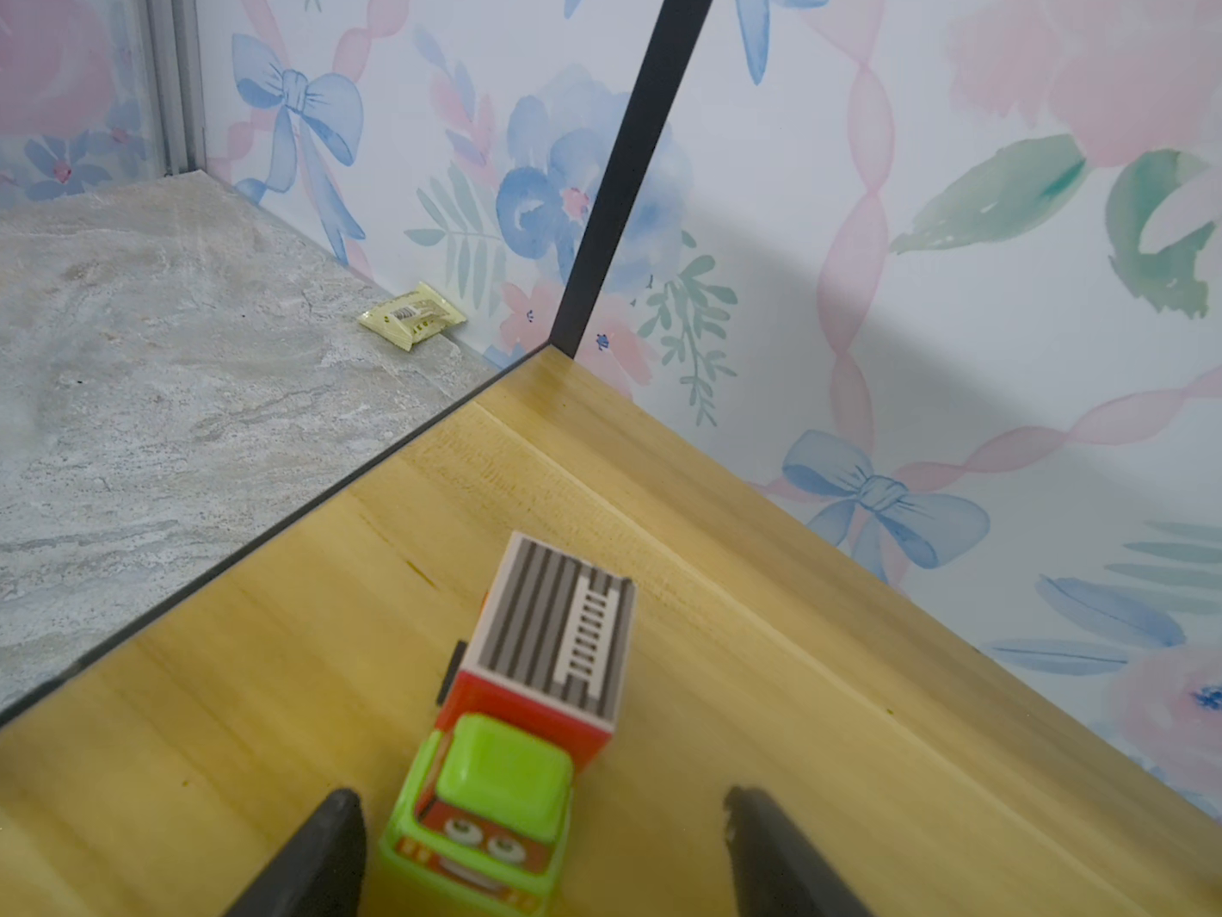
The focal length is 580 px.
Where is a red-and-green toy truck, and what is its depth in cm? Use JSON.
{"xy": [531, 703], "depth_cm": 9.0}
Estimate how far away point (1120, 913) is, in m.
0.146
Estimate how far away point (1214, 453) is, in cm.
33.7
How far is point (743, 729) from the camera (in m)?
0.144
